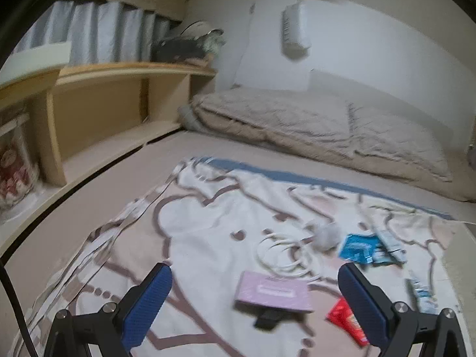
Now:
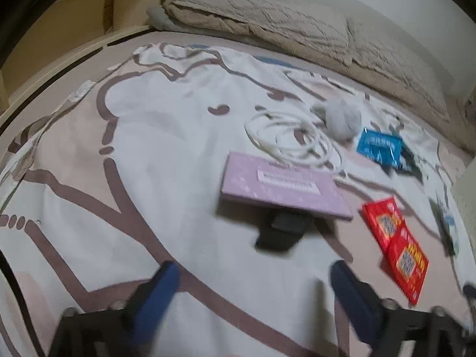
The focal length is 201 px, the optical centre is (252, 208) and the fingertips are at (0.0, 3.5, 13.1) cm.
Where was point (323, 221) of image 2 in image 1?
[295, 313]
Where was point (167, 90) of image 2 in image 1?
[202, 218]
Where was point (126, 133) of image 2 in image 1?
[177, 251]
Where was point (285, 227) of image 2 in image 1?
[268, 317]
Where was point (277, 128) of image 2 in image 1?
[277, 248]
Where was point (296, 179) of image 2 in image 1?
[281, 288]
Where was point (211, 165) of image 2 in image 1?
[232, 279]
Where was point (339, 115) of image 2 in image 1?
[323, 233]
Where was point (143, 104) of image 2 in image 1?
[186, 229]
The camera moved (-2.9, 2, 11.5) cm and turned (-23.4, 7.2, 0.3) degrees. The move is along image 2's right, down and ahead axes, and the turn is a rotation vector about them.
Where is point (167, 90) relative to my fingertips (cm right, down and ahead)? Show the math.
Same point in image 1: (202, 218)
Lens distortion: too large to triangulate
Estimated depth ≈ 19.0 cm
Right of the camera ≈ -10.0 cm
Down from the camera ≈ -13.9 cm
Offset = (right, down, depth) - fingertips = (-10.0, -13.9, 19.0) - (0.0, 3.5, 13.1) = (-10.0, -17.4, 5.9) cm
Between the fingers? no
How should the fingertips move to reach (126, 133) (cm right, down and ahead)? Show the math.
Same point in image 1: (177, 251)
Lens distortion: too large to triangulate
Estimated depth ≈ 14.2 cm
Right of the camera ≈ -11.2 cm
Down from the camera ≈ -6.7 cm
Offset = (right, down, depth) - fingertips = (-11.2, -6.7, 14.2) - (0.0, 3.5, 13.1) = (-11.2, -10.2, 1.1) cm
Between the fingers? no
